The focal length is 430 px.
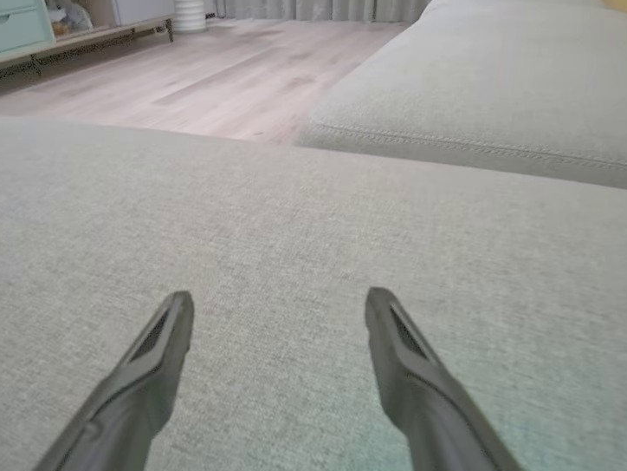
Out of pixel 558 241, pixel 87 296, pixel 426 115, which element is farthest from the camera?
pixel 426 115

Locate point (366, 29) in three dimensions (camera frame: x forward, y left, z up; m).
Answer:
(3.047, -0.353, 1.396)

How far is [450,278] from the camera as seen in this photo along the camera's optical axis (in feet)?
0.605

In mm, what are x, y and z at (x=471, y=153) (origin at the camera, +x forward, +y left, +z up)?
(463, -161, 83)

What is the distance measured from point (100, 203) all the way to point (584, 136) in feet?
1.454

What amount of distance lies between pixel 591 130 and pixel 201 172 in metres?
0.387

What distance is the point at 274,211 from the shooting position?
0.233m

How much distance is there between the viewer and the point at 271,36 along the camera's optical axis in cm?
291.4

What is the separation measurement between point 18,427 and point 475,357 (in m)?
0.152

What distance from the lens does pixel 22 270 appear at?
0.187 m

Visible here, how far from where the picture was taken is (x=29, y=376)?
138mm

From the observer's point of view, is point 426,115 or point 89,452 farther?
point 426,115

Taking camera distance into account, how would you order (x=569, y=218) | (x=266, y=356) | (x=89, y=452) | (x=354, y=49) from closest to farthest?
(x=89, y=452) → (x=266, y=356) → (x=569, y=218) → (x=354, y=49)

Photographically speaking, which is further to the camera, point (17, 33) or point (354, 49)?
point (354, 49)

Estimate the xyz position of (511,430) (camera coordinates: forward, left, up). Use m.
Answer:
(0.126, -0.058, -0.057)

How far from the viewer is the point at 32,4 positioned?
74.22 inches

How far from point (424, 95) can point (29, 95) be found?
201.6cm

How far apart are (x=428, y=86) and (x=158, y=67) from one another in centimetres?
209.6

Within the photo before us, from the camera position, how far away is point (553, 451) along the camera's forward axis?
0.396ft

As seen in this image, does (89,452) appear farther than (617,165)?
No

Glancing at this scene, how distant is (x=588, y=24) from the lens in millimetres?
867

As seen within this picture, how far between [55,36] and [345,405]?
2.676 meters

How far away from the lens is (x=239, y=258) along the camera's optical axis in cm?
19.4
